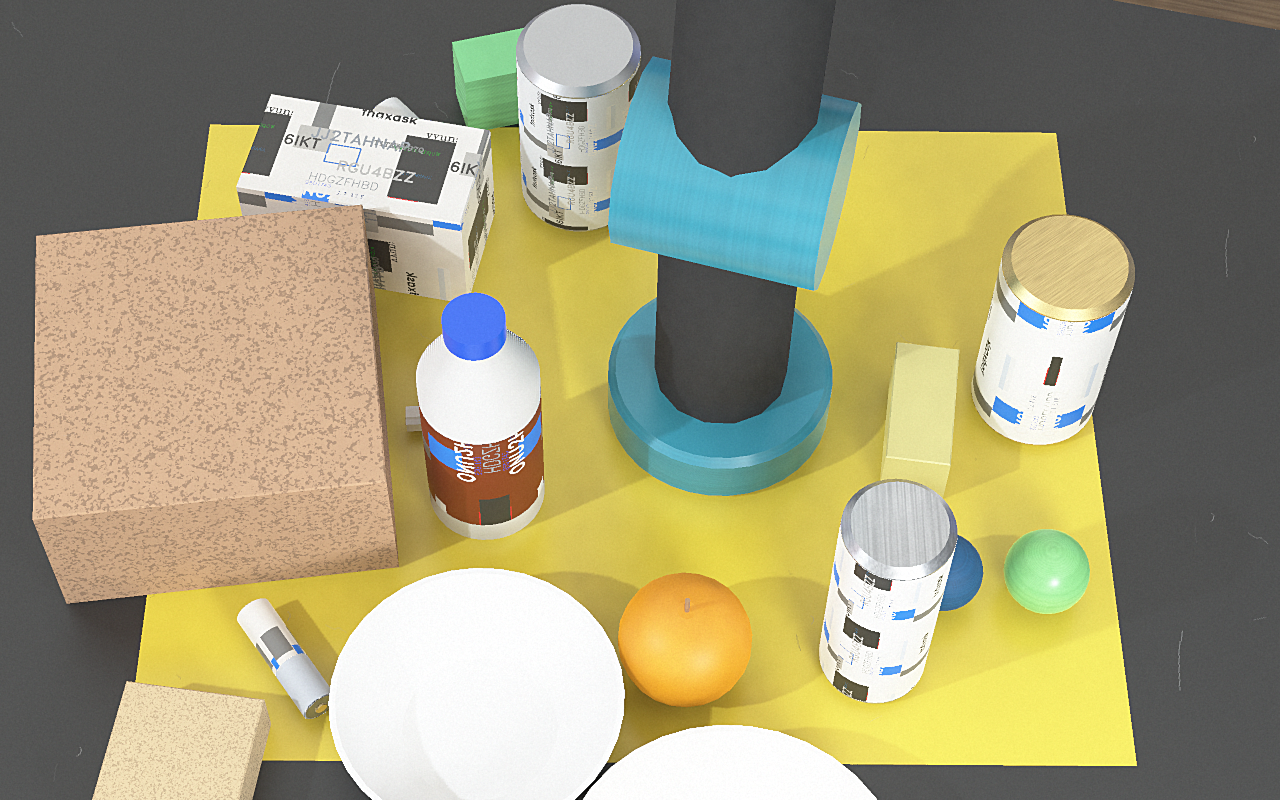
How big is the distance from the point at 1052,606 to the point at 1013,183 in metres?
0.289

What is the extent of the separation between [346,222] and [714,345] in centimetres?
20.9

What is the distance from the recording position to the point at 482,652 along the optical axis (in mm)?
1147

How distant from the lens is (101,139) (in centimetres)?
133.2

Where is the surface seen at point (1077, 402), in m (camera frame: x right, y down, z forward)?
(0.226, 0.001, 1.193)

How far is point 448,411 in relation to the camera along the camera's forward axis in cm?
109.9

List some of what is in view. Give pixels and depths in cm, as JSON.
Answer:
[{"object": "block", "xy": [920, 415], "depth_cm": 119.4}, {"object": "bowl", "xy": [476, 692], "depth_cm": 113.7}]

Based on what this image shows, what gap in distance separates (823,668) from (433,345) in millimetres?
251

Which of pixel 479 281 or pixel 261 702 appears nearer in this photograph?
pixel 261 702

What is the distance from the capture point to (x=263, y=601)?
114.9cm

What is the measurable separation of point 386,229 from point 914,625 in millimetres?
362

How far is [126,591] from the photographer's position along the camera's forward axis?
116.2 cm

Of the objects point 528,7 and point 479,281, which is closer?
point 479,281

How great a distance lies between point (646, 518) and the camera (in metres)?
1.198

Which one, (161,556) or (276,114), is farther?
(276,114)

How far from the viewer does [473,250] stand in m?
1.260

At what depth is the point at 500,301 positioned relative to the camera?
127.3cm

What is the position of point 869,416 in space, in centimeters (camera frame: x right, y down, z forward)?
(12.3, 0.9, 123.4)
